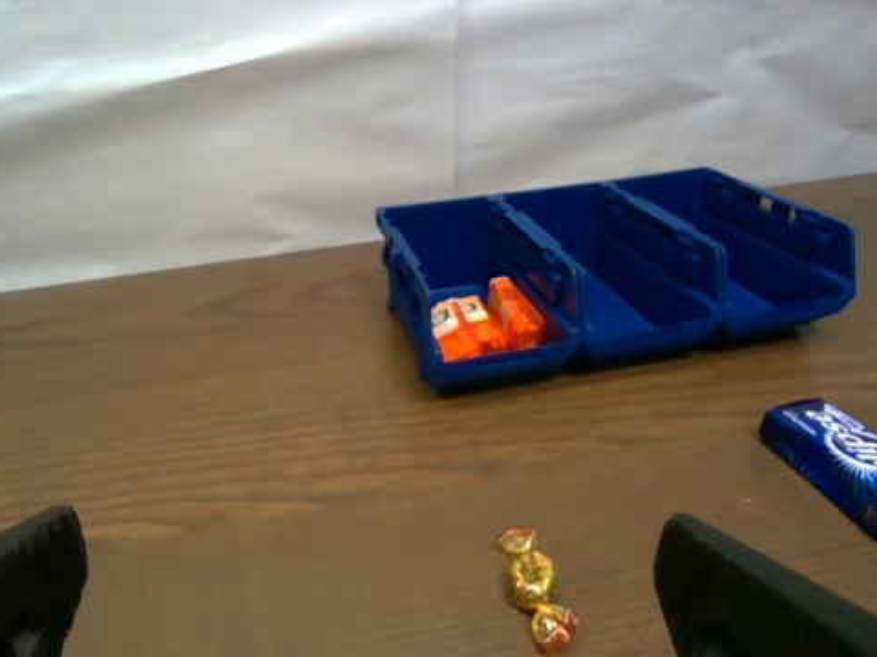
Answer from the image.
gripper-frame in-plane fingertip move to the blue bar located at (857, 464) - 23.3cm to the right / 11.2cm down.
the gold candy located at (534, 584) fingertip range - 19.9cm.
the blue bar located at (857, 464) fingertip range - 31.0cm.
